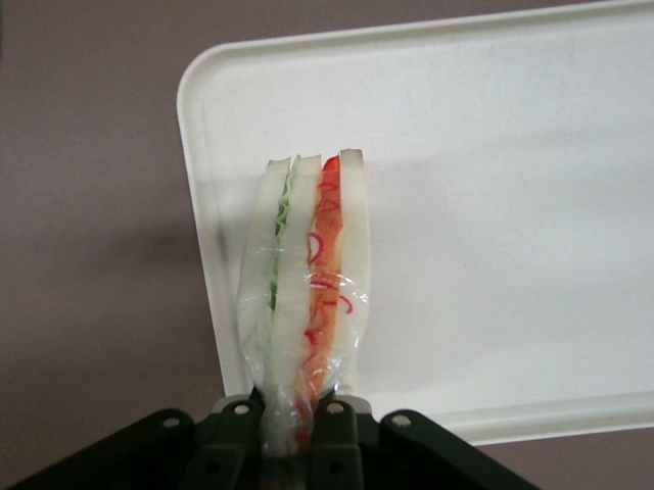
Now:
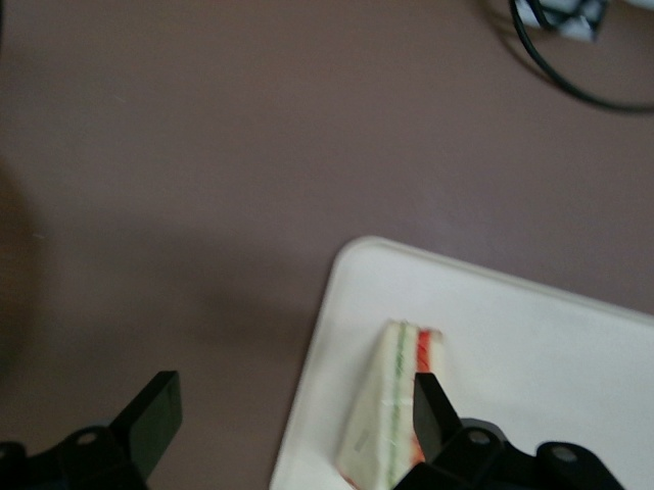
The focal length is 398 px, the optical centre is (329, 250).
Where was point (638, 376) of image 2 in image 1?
out of view
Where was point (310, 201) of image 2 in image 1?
[103, 35]
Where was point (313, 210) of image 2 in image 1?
[114, 48]
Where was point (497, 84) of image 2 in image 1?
out of view
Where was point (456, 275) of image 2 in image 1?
[354, 55]
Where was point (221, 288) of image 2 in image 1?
[50, 212]
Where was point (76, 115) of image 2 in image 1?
out of view
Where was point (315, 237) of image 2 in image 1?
[136, 86]
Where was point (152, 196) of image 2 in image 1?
out of view
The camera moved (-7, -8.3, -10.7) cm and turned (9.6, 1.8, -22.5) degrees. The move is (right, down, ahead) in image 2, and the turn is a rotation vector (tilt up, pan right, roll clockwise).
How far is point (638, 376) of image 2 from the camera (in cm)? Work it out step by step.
Same point in image 1: out of view, so can't triangulate
Estimated depth ≈ 35.4 cm
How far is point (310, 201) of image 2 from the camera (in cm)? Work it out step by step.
Same point in image 1: (103, 35)
Lens distortion: small
Corrected for the turn = (103, 35) rotated by (-9.6, -1.8, 22.5) degrees = (188, 46)
Shift in y = 46 - 201 = -155 px
Pixels from centre = 46 - 250 = -204 px
Depth = (focal length × move down - pixels from centre × move ahead) / shift = (398 × (-8.3) - (-204) × (-10.7)) / (-155) = (-3303.4 - 2182.8) / (-155) = -5486.2 / (-155) = 35.4 cm
